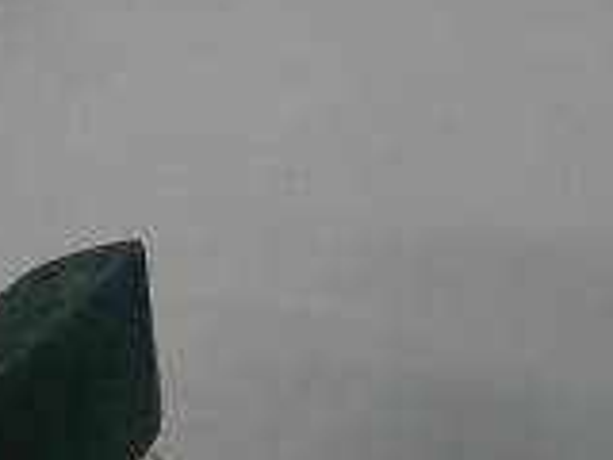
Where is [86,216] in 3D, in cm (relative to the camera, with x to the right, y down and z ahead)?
(-4.2, -0.3, 17.4)

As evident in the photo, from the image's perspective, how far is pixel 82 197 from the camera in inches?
7.00

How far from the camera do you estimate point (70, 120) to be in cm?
19.3

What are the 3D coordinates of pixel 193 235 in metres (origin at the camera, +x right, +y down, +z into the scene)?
(-0.020, 0.001, 0.163)

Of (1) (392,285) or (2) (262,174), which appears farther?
(2) (262,174)

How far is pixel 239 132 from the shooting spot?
175mm

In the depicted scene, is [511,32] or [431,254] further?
[511,32]

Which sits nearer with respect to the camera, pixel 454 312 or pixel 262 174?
pixel 454 312

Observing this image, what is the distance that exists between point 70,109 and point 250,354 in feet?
0.270

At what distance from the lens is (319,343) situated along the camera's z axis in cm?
14.0

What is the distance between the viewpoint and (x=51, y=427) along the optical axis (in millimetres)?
78

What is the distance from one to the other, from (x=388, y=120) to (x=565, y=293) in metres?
0.053

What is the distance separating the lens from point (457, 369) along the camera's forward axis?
129mm

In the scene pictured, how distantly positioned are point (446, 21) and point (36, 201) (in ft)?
0.305

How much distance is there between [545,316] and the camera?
130 mm

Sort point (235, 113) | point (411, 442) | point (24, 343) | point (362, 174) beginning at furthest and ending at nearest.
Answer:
point (235, 113)
point (362, 174)
point (411, 442)
point (24, 343)

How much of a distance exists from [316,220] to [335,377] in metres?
0.033

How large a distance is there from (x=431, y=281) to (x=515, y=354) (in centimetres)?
2.0

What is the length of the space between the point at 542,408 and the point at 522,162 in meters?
0.048

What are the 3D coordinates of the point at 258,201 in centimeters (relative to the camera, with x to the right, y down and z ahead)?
(-0.8, -0.6, 16.3)

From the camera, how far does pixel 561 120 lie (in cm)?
15.2

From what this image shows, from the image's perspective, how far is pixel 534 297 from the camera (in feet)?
0.434

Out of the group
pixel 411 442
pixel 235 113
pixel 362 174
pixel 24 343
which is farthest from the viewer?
pixel 235 113
